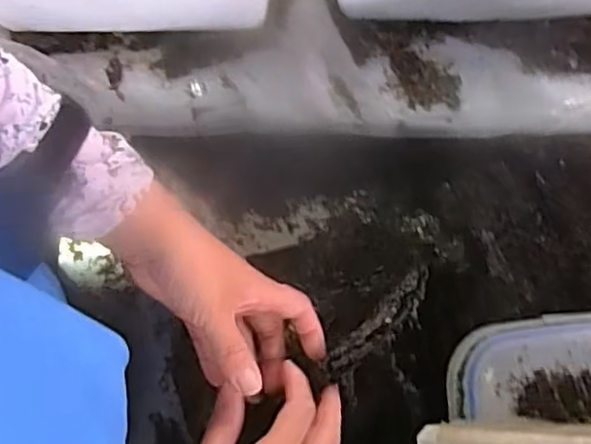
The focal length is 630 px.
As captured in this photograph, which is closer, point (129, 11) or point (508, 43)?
point (129, 11)

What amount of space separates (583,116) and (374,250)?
21.8cm

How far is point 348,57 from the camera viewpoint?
0.513 meters

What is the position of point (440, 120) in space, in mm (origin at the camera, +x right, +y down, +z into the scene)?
(124, -88, 526)

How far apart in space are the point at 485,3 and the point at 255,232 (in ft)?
1.078

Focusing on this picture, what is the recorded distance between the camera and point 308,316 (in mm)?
457

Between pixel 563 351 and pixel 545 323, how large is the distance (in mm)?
24

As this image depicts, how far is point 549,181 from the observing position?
65.4cm

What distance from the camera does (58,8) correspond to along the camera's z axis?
18.14 inches

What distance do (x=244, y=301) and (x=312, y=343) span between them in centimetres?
6.9

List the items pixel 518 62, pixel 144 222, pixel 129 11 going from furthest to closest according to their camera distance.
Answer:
pixel 518 62 > pixel 129 11 > pixel 144 222

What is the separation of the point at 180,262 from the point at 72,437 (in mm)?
124

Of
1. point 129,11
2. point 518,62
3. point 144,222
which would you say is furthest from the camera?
point 518,62

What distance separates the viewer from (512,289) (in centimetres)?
63.0

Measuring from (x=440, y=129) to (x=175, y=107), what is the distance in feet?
0.748

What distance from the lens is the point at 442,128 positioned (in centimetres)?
53.6

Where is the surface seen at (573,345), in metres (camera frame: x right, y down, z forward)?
(0.210, 0.089, 0.492)

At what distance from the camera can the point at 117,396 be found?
1.137ft

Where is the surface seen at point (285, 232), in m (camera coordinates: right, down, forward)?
(-0.010, 0.007, 0.676)

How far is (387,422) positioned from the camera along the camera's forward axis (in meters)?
0.635

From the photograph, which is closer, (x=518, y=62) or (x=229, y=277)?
(x=229, y=277)

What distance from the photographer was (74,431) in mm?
293
